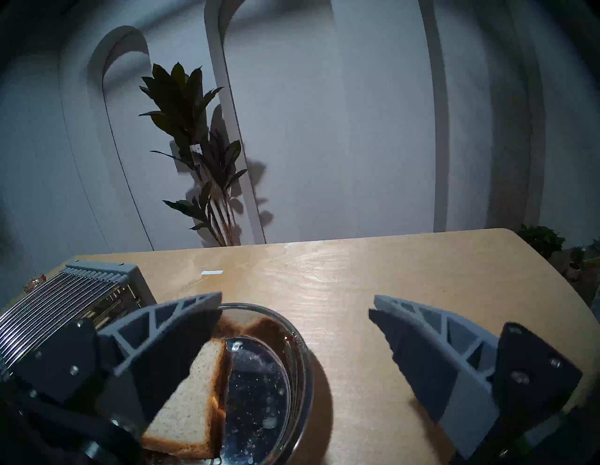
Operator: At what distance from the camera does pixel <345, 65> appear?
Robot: The depth is 120 cm.
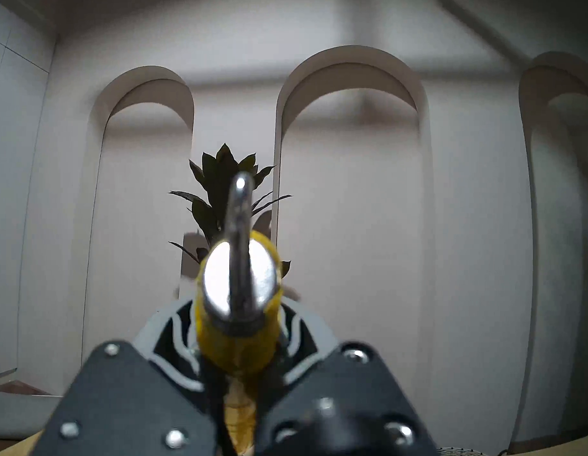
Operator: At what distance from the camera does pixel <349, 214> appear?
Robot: The depth is 180 cm.
